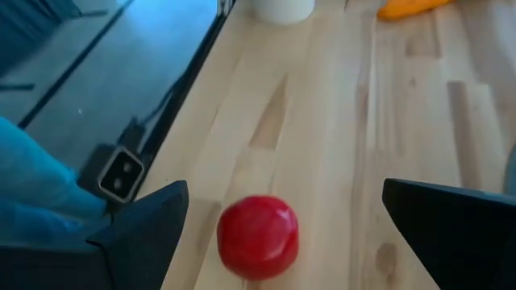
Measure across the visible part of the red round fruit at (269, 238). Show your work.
True span ≈ 5.9 cm
Edge pixels: (218, 238), (297, 238)
Span in pixels = 297 - 218 = 79 px
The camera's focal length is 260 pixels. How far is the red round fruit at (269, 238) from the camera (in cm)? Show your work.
Distance from the camera = focal length · true span / span in pixels = 260 · 5.9 / 79 = 19.4 cm
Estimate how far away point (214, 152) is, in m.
0.288
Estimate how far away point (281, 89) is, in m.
0.329
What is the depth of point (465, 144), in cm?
26.4
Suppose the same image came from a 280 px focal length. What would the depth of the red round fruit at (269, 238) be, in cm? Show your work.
Distance from the camera = focal length · true span / span in pixels = 280 · 5.9 / 79 = 20.9 cm
